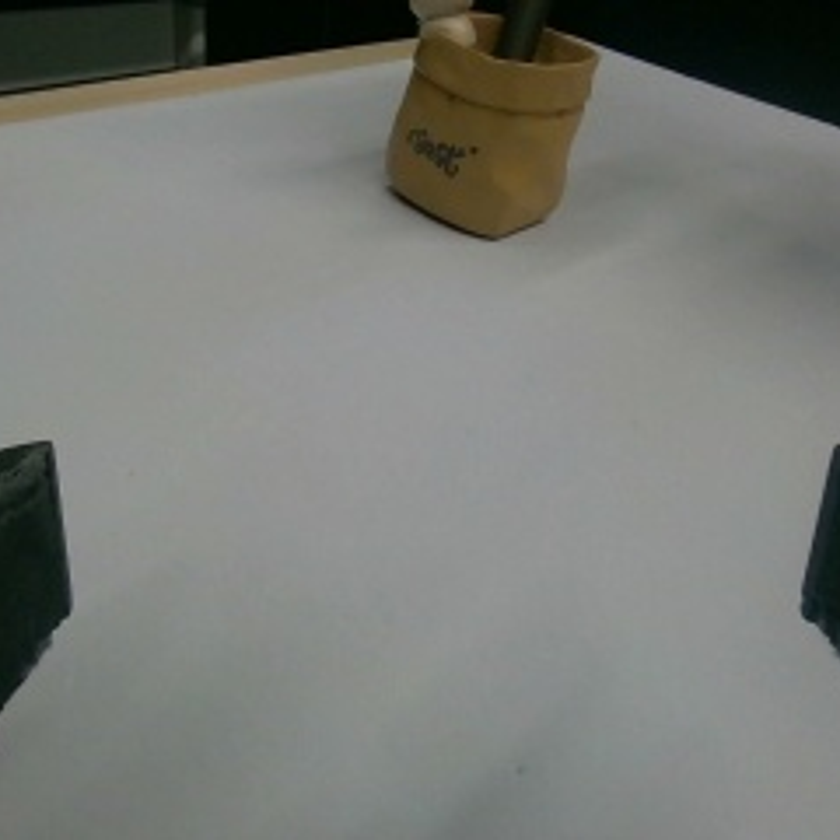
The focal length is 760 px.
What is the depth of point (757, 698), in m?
0.18
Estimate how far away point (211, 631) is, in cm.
17.9
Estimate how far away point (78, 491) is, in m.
0.21
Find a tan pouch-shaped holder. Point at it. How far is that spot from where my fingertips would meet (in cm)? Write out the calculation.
Where the fingertips would meet: pixel (432, 470), depth ≈ 11.4 cm
Tan pouch-shaped holder: pixel (488, 113), depth ≈ 31.3 cm
Ahead = object depth − fingertip depth = 31.3 − 11.4 = 19.9 cm
Right of the fingertips ≈ 4.0 cm
Down from the fingertips ≈ -13.4 cm
Straight-line distance = √(ahead² + right² + down²) = √(19.9² + 4.0² + (-13.4)²) = 24.3 cm
